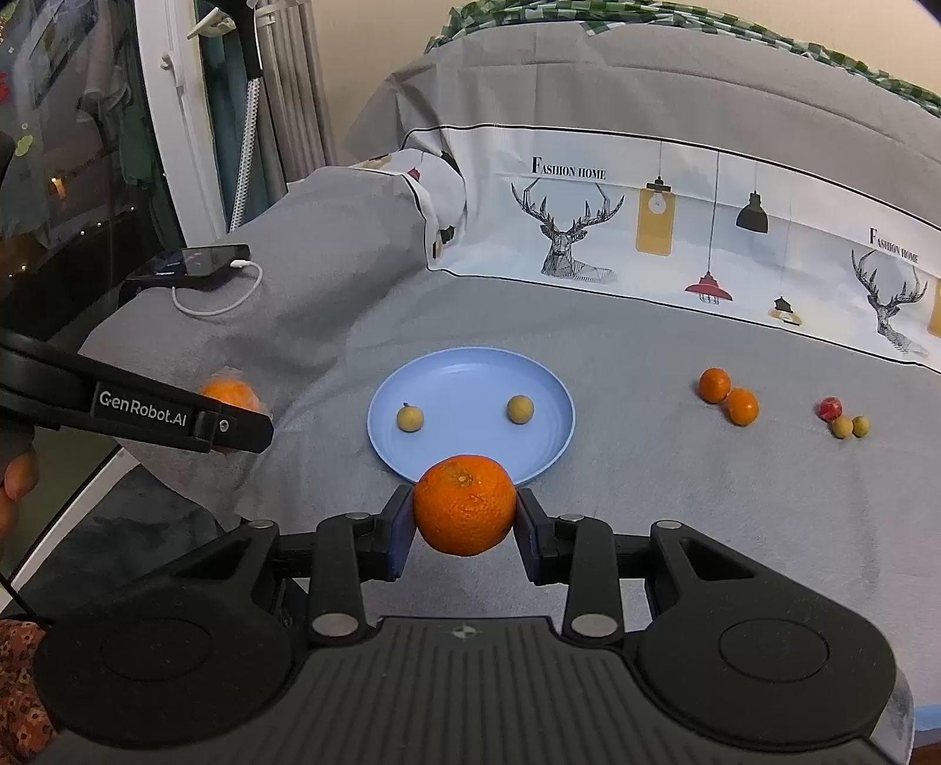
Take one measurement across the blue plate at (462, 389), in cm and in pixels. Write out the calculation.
Real size ≈ 20.0 cm
Edges: (368, 412), (574, 418)
Apparent size = √((574 − 368)² + (418 − 412)²) = 206 px
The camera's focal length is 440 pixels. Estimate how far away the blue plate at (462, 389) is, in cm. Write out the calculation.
Distance from the camera = focal length × real size / apparent size = 440 × 20.0 / 206 = 42.7 cm
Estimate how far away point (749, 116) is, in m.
0.486
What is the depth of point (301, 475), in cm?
39.5
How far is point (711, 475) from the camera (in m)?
0.366
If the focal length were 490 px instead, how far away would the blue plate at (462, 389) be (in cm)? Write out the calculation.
Distance from the camera = focal length × real size / apparent size = 490 × 20.0 / 206 = 47.6 cm
